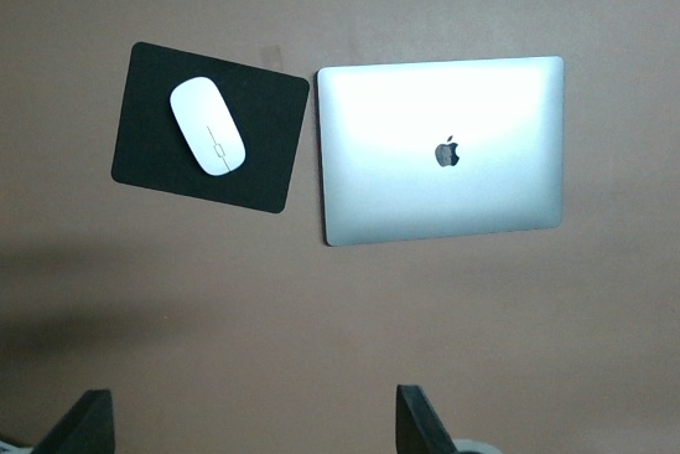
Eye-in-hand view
[INFO] measured fingertip distance to the white mouse (mm): 422
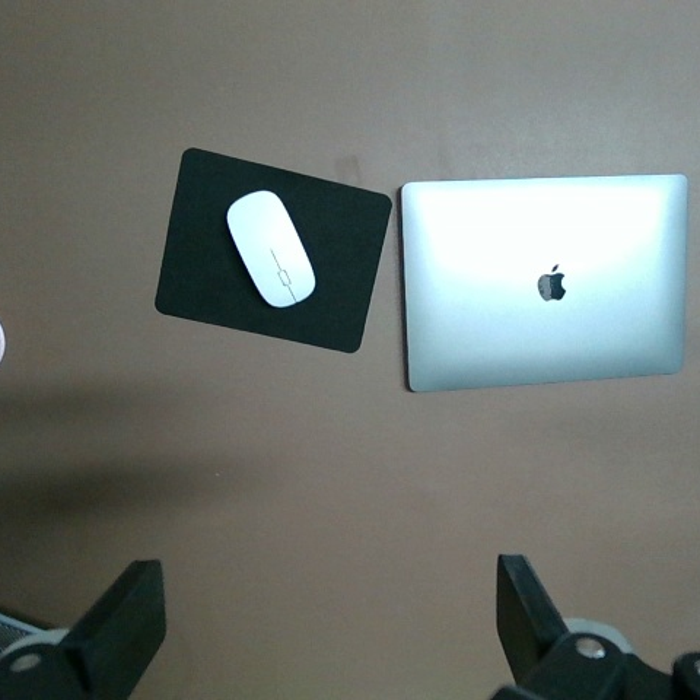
[INFO] measured fingertip distance to the white mouse (mm): 416
